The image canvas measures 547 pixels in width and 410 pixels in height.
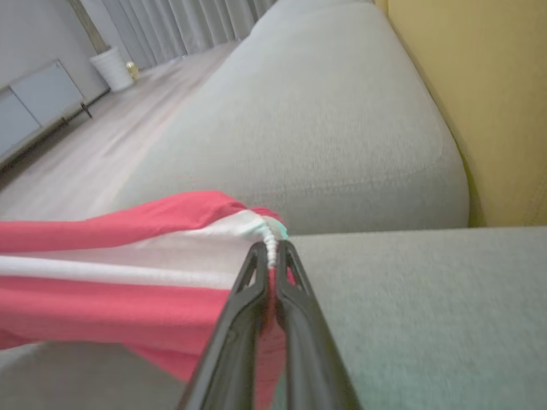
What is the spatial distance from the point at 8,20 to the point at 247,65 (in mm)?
2763

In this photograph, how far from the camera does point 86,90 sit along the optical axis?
285.7cm

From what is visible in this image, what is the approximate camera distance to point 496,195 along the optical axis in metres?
0.333

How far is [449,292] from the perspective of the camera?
0.176 meters

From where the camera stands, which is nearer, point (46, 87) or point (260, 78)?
point (260, 78)

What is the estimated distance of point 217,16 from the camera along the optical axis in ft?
10.483

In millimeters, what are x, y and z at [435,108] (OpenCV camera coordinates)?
(245, -146, 436)

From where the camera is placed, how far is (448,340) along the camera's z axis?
0.152 meters

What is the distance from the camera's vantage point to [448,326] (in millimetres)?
158

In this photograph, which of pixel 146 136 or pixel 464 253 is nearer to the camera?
pixel 464 253

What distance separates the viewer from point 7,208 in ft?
5.012

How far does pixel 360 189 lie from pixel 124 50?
4.121 metres

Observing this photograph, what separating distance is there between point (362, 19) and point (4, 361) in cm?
106.0

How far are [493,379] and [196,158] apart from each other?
1.432 ft

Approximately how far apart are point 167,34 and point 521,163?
3.944 meters

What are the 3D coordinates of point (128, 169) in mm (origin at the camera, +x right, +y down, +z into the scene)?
(-743, -182, 1437)

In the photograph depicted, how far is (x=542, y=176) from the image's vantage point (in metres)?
0.271

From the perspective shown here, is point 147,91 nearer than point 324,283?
No

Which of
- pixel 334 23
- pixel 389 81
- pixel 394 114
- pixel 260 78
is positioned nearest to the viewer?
pixel 394 114

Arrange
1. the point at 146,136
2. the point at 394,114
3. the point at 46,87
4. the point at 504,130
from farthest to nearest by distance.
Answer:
the point at 46,87 > the point at 146,136 > the point at 394,114 > the point at 504,130

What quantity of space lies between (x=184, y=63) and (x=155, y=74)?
337 millimetres

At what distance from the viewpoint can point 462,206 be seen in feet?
1.165

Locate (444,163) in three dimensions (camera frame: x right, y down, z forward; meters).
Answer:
(0.209, -0.050, 0.349)
